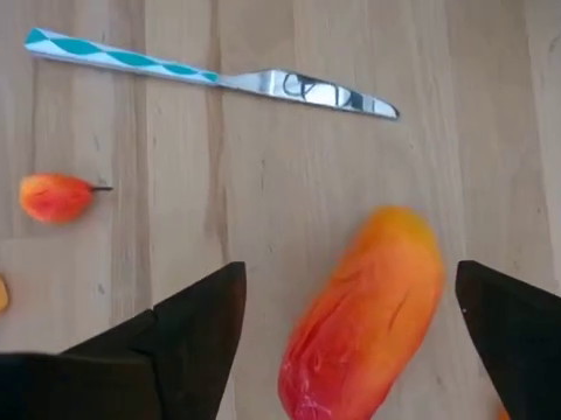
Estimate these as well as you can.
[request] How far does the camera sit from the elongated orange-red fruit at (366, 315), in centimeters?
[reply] Estimated at 16.4 cm.
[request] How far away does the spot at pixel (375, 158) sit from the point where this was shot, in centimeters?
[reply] That's 22.0 cm.
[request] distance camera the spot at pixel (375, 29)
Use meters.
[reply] 0.227 m or so.
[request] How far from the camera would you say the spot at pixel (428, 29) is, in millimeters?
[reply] I'd estimate 223 mm.
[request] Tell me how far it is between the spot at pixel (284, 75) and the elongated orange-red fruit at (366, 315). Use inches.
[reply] Roughly 5.9 in in a straight line.
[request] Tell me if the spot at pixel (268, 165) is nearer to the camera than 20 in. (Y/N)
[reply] Y
